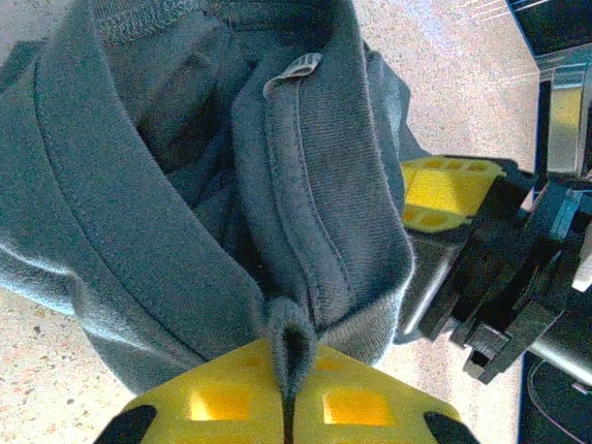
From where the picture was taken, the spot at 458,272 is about 167 mm away.
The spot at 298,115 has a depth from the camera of 120 mm.
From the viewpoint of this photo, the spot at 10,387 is 154 mm away.
